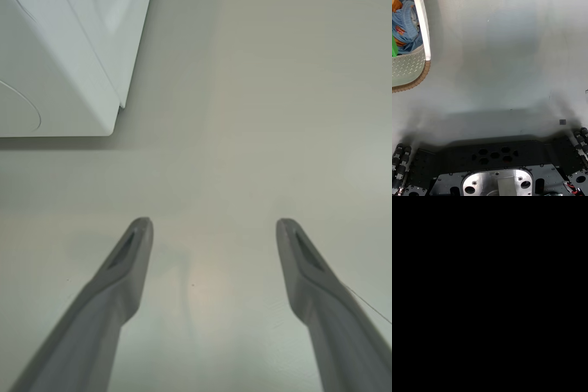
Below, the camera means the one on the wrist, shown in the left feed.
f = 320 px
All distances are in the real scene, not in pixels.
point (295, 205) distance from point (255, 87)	17.1 centimetres
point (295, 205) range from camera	32.0 centimetres
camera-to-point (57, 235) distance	34.2 centimetres
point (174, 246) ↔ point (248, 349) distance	12.2 centimetres
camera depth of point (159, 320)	28.6 centimetres
